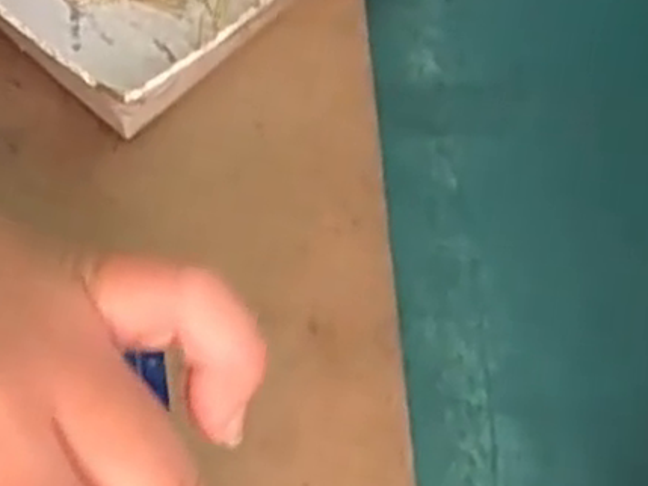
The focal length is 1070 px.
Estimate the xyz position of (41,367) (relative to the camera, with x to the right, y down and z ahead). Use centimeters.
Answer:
(-4.8, 2.1, 18.3)

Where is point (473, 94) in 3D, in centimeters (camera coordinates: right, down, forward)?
(4.3, -4.3, 31.2)

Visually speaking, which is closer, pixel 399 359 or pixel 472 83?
pixel 399 359

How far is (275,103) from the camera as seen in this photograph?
0.30 meters

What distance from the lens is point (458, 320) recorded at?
286 mm

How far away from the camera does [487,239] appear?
0.30 m

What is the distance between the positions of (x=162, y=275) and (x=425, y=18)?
15.4 cm

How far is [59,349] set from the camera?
7.38 inches

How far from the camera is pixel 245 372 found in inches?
7.84

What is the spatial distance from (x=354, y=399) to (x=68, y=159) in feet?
0.33

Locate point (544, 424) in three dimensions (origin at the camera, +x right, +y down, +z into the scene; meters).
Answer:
(0.054, 0.044, 0.283)

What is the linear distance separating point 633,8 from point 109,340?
8.24 inches

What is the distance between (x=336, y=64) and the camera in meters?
0.31

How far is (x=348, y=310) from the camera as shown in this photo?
0.920 feet

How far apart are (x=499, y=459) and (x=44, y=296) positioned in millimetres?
132

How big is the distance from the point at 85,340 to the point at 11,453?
26 millimetres

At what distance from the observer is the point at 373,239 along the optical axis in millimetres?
289

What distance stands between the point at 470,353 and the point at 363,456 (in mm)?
39

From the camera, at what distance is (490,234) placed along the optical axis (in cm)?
29.8

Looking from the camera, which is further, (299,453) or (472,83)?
(472,83)
